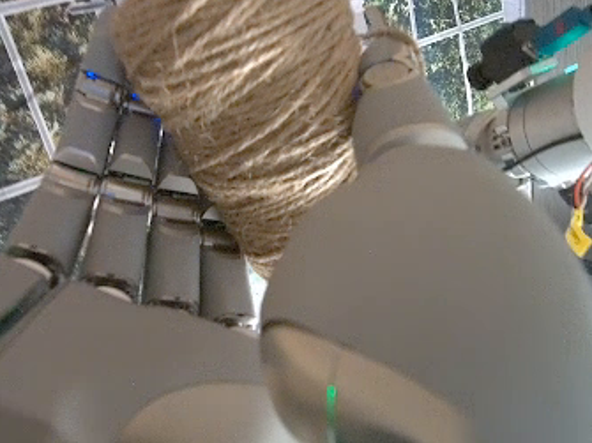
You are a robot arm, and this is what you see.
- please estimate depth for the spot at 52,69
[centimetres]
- approximately 47.4 centimeters
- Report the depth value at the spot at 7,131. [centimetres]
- approximately 45.5 centimeters
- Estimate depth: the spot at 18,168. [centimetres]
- approximately 46.8 centimeters
